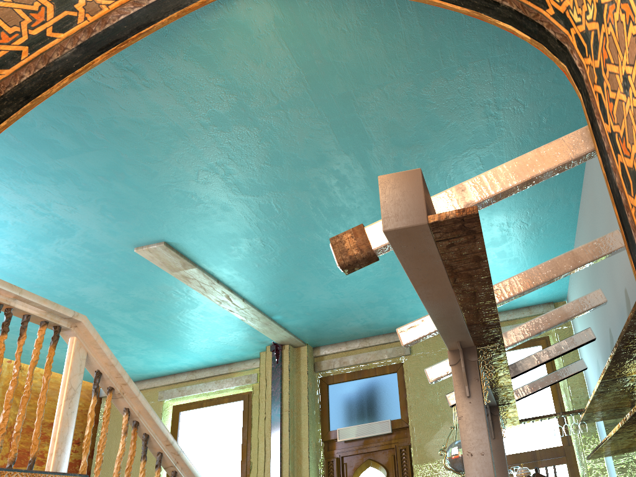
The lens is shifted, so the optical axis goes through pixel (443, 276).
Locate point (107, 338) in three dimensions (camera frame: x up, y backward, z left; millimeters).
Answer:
(-901, -7714, 4910)

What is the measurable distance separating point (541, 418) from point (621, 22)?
5653 mm

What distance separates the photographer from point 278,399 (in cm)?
849

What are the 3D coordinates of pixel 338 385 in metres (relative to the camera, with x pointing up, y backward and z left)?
(-1.90, -9.24, 1.84)

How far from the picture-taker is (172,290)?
6.66m

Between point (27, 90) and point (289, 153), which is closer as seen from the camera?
point (27, 90)

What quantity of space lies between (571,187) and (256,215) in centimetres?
336

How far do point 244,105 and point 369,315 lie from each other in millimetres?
4712

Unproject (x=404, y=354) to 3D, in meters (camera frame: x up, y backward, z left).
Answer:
(-1.33, -9.03, 0.68)

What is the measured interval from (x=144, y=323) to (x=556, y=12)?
719 centimetres

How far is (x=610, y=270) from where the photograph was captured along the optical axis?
5210 mm

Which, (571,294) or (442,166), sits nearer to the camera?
(442,166)

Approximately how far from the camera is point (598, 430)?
801cm

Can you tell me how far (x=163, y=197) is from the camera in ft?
16.3

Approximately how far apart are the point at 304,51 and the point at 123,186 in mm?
2281

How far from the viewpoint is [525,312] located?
8.95 metres

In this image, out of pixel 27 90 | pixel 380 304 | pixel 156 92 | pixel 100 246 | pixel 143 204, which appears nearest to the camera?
pixel 27 90

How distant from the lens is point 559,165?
245 centimetres

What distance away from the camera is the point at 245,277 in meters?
6.62

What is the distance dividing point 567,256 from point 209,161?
3184mm

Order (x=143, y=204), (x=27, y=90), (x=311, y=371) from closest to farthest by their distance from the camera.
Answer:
(x=27, y=90) < (x=143, y=204) < (x=311, y=371)

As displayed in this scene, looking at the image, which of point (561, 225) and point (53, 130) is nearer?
point (53, 130)

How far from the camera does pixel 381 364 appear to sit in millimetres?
9156
